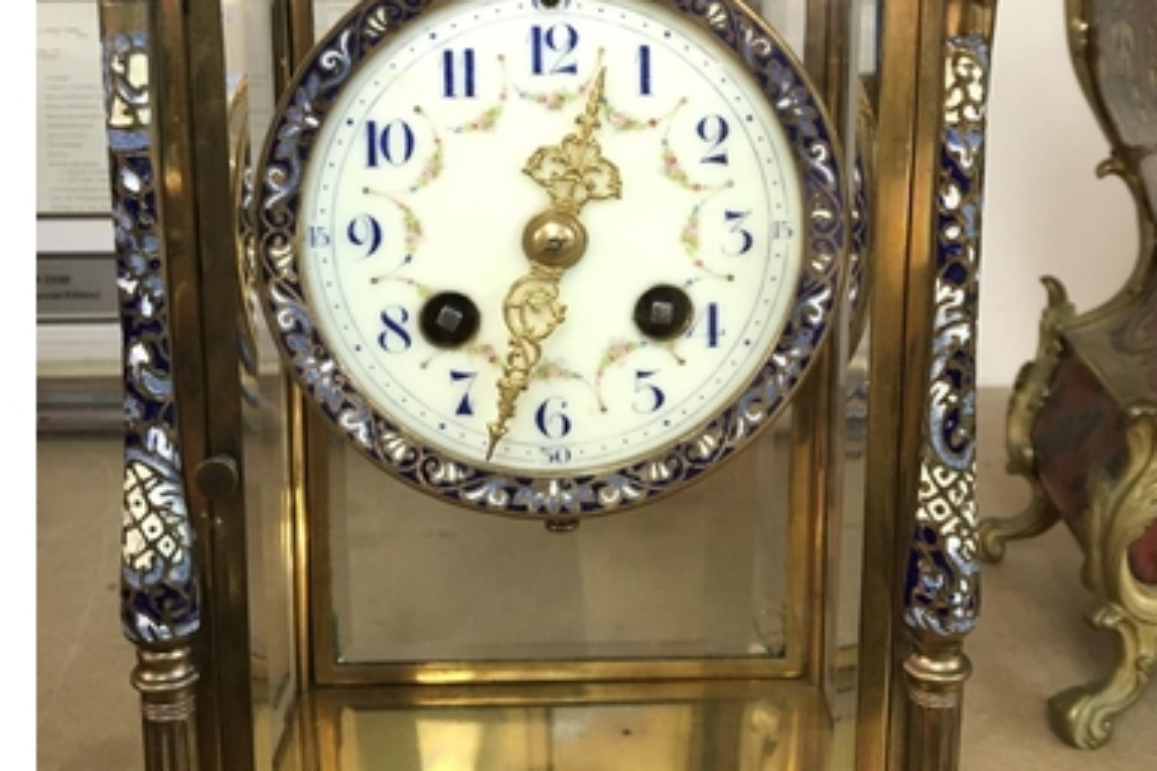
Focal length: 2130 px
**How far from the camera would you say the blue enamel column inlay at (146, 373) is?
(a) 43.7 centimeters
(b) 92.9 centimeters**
(a)

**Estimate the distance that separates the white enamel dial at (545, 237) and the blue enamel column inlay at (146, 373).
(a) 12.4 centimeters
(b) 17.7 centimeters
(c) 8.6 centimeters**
(c)

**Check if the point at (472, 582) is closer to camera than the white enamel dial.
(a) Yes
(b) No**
(b)

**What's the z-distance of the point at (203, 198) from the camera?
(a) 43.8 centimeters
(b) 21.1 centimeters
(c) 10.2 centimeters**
(a)

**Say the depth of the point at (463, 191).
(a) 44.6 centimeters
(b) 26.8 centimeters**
(a)

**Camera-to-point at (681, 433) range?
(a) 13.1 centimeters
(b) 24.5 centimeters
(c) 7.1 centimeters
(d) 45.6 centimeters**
(d)

